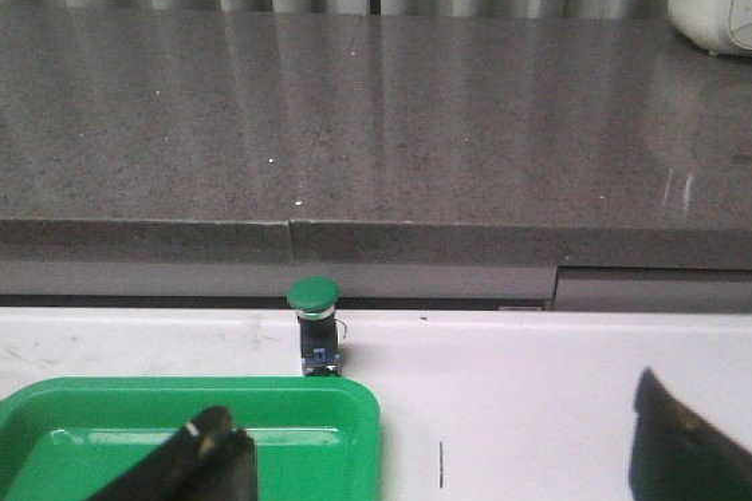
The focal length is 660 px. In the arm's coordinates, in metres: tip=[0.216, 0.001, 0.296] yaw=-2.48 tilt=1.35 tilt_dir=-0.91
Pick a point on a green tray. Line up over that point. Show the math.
Green tray: pixel (73, 432)
Going straight down, the gripper lands: below the picture
Error right in the picture ≈ -0.261 m
Error up in the picture ≈ 0.250 m
Picture right, in the arm's axes = (cos(yaw), sin(yaw)) = (cos(-2.48), sin(-2.48)) = (-0.789, -0.614)
Picture up, in the arm's axes = (-sin(yaw), cos(yaw)) = (0.614, -0.789)
Move = error right * picture right + error up * picture up = -0.261 * (-0.789, -0.614) + 0.250 * (0.614, -0.789) = (0.359, -0.037) m
New position = tip + move = (0.216, 0.001) + (0.359, -0.037) = (0.575, -0.036) m
Distance to move = sqrt(0.359^2 + (-0.037)^2) = 0.361 m
Lined up before the move (within 0.02 m)? 0.361 >= 0.02, so no
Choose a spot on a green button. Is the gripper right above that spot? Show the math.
Green button: pixel (314, 294)
Going straight down, the gripper lands: below the picture
Error right in the picture ≈ -0.093 m
Error up in the picture ≈ 0.321 m
Picture right, in the arm's axes = (cos(yaw), sin(yaw)) = (cos(-2.48), sin(-2.48)) = (-0.789, -0.614)
Picture up, in the arm's axes = (-sin(yaw), cos(yaw)) = (0.614, -0.789)
Move = error right * picture right + error up * picture up = -0.093 * (-0.789, -0.614) + 0.321 * (0.614, -0.789) = (0.270, -0.196) m
New position = tip + move = (0.216, 0.001) + (0.270, -0.196) = (0.486, -0.195) m
Distance to move = sqrt(0.270^2 + (-0.196)^2) = 0.334 m
Lined up (within 0.02 m)? 0.334 >= 0.02, so no
